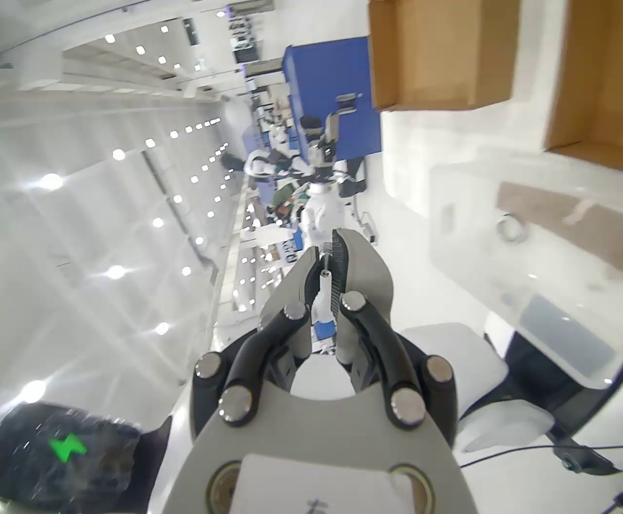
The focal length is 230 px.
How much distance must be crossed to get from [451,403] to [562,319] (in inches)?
16.20

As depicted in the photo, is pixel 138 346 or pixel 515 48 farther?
pixel 138 346

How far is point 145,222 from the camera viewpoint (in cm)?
405.0

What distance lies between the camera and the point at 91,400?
2.645 m

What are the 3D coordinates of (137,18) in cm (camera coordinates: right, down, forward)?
(-243.8, -294.3, 262.4)

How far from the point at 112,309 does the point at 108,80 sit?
367.6 centimetres

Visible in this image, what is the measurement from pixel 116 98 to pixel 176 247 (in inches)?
115.96

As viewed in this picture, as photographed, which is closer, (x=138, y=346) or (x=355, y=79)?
(x=355, y=79)

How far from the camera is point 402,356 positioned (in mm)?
70

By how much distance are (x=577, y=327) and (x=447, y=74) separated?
1.482 ft

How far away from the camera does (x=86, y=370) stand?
2.701 meters

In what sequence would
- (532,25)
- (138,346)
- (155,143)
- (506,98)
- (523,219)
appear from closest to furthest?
(532,25), (506,98), (523,219), (138,346), (155,143)

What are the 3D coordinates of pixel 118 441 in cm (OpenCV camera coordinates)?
(-33.3, 31.5, 32.7)

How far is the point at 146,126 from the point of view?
4409 mm

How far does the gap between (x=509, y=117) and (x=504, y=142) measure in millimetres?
35

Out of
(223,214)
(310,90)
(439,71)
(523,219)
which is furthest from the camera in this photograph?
(223,214)

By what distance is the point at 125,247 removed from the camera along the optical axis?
360.1cm

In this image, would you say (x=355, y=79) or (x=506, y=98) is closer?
(x=506, y=98)

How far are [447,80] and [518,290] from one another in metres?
0.390

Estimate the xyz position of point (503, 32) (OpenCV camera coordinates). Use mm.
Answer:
(221, -264, 268)

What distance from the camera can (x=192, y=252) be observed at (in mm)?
5007

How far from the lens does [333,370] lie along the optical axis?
1.442 ft

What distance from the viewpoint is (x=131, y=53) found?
375.2cm
